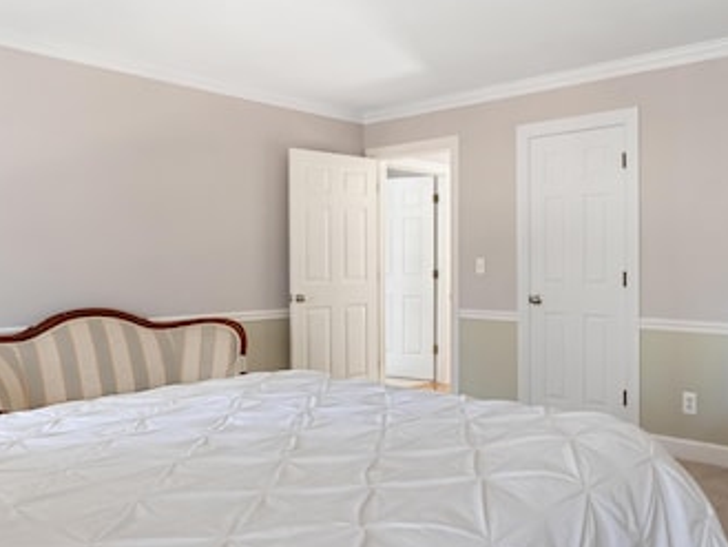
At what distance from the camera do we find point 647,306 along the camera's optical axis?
380 cm

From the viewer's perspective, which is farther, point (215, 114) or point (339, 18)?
point (215, 114)

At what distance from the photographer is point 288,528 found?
122cm

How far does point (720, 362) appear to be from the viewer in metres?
3.48

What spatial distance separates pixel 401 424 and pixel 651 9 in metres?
2.37

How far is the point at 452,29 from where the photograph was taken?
11.3 feet

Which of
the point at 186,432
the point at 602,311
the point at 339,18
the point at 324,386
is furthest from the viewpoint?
the point at 602,311

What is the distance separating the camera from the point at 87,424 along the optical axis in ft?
7.41

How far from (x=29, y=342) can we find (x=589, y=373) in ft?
10.1

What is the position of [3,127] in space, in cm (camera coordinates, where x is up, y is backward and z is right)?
(73, -371, -176)

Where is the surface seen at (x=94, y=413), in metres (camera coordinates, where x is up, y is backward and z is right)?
(-0.47, -2.45, -0.89)

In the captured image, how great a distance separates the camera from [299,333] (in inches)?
185

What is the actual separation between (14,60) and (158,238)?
113 cm

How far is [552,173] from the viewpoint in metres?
4.24

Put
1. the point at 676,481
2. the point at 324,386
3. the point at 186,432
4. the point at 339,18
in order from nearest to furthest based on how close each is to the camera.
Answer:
the point at 676,481 < the point at 186,432 < the point at 324,386 < the point at 339,18

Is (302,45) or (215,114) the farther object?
(215,114)

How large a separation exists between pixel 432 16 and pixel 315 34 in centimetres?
66

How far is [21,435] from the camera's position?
2.15 meters

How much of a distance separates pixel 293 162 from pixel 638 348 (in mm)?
2570

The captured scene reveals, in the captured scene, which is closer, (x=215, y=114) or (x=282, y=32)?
(x=282, y=32)

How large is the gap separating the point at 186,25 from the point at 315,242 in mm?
1711

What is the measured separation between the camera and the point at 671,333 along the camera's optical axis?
12.1ft

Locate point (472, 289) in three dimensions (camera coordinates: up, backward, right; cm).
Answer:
(-11, -474, 79)
